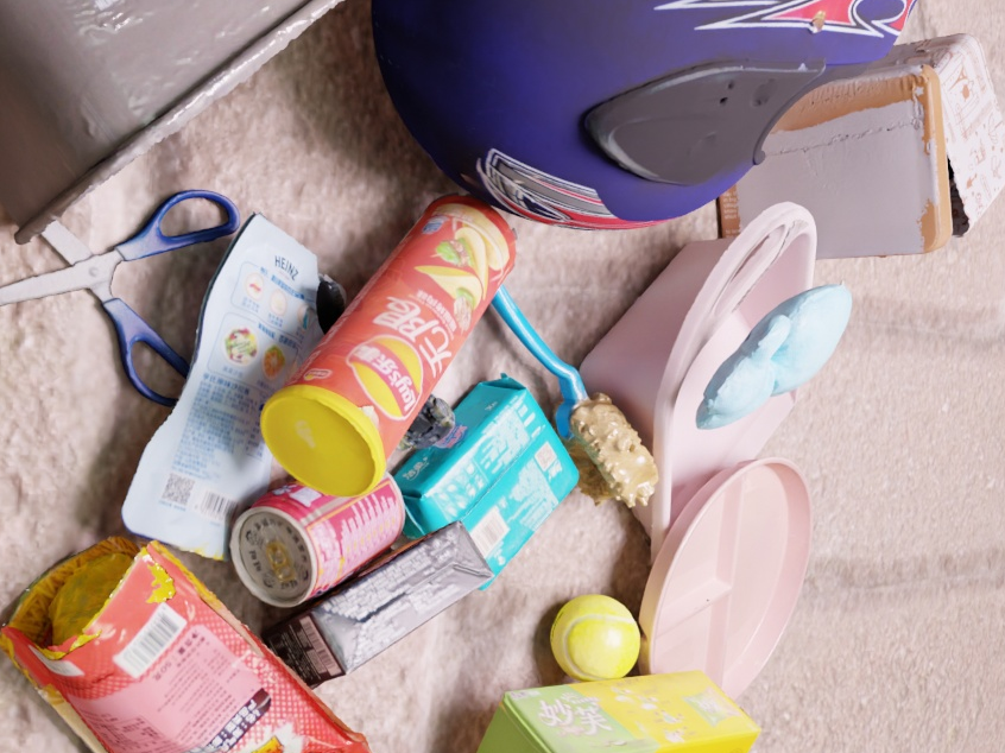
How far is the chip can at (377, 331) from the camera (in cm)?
63.5
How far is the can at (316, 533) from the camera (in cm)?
64.3
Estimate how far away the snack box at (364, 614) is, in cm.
67.2
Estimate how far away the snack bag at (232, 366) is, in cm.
63.1
